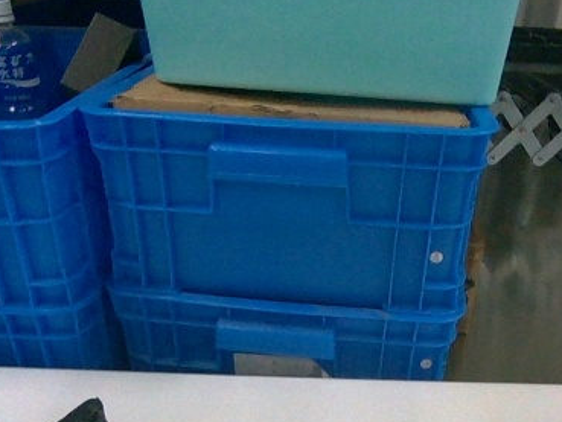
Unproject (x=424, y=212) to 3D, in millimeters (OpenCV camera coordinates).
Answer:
(111, 2, 474)

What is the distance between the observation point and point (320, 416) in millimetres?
459

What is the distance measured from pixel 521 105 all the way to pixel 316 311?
908 mm

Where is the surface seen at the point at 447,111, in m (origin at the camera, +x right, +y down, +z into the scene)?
(0.137, -0.081, 0.512)

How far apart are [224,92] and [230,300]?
189 millimetres

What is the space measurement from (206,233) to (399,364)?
0.205 meters

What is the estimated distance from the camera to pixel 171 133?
471mm

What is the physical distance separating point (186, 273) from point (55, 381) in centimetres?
13.8

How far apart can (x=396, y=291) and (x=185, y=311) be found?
0.183 m

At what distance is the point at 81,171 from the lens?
0.504 m

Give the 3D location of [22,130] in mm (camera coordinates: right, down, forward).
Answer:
(-181, -55, 445)

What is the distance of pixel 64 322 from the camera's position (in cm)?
51.2

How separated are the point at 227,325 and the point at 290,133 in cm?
17.5

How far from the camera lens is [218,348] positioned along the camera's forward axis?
1.745 feet

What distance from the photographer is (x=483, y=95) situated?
1.656 ft

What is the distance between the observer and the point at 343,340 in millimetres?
522

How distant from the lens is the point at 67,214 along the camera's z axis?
491 mm

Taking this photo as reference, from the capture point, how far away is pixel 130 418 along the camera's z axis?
0.456 metres
